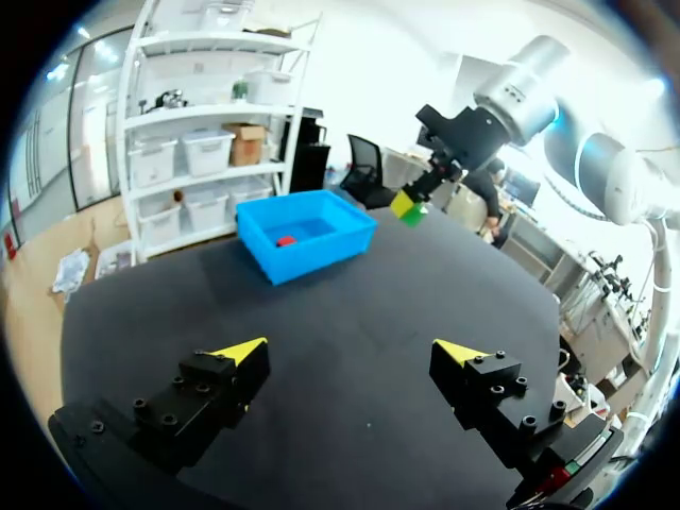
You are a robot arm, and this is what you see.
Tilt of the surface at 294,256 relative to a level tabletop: 86°
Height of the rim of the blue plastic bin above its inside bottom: 3 in
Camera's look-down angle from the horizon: 35°
